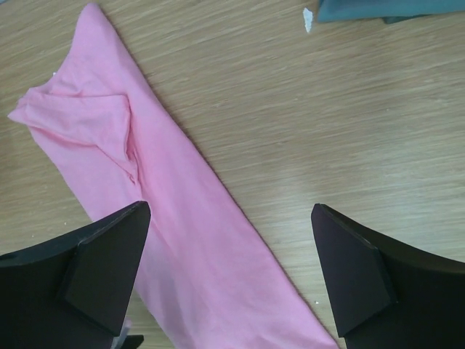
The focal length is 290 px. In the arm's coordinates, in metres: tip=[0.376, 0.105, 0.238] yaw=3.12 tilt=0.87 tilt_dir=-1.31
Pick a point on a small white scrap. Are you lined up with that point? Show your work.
Small white scrap: at (307, 14)
Spot straight below the gripper: (287, 180)
Gap right in the picture ≈ 0.024 m
Gap up in the picture ≈ 0.202 m
Picture right, in the arm's axes = (cos(yaw), sin(yaw)) = (cos(3.12), sin(3.12)) = (-1.000, 0.022)
Picture up, in the arm's axes = (-sin(yaw), cos(yaw)) = (-0.022, -1.000)
Move = gap right × picture right + gap up × picture up = 0.024 × (-1.000, 0.022) + 0.202 × (-0.022, -1.000) = (-0.028, -0.201) m
Target = tip + move = (0.376, 0.105) + (-0.028, -0.201) = (0.348, -0.096) m
Distance to move = √((-0.028)² + (-0.201)²) = 0.203 m
Lined up (within 0.02 m)? 0.203 ≥ 0.02, so no
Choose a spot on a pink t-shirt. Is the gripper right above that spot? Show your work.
Pink t-shirt: at (212, 283)
Spot straight below the gripper: (287, 180)
Gap right in the picture ≈ -0.103 m
Gap up in the picture ≈ -0.148 m
Picture right, in the arm's axes = (cos(yaw), sin(yaw)) = (cos(3.12), sin(3.12)) = (-1.000, 0.022)
Picture up, in the arm's axes = (-sin(yaw), cos(yaw)) = (-0.022, -1.000)
Move = gap right × picture right + gap up × picture up = -0.103 × (-1.000, 0.022) + (-0.148) × (-0.022, -1.000) = (0.106, 0.146) m
Target = tip + move = (0.376, 0.105) + (0.106, 0.146) = (0.482, 0.251) m
Distance to move = √(0.106² + 0.146²) = 0.180 m
Lined up (within 0.02 m)? 0.180 ≥ 0.02, so no
